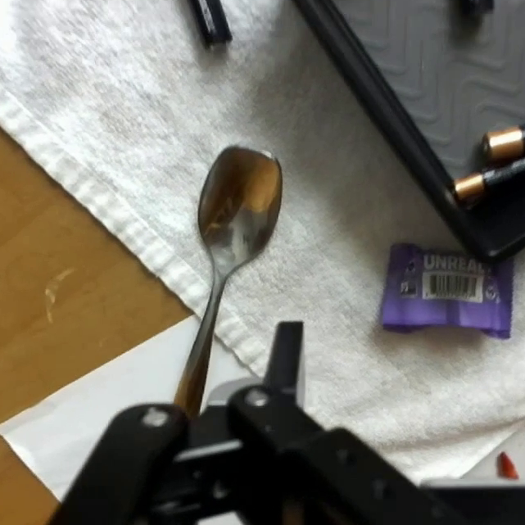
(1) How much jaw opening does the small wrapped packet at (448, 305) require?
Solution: Somewhere near 1.6 inches.
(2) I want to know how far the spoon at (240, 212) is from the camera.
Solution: It's roughly 11.4 inches from the lens.
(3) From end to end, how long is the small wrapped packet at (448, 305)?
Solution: Best guess, 2.7 inches.
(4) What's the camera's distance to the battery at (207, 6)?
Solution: It's about 10.4 inches away.
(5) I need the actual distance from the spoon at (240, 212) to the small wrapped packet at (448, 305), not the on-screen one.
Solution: About 4.7 inches.
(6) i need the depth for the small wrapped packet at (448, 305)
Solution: Estimated at 12.5 inches.
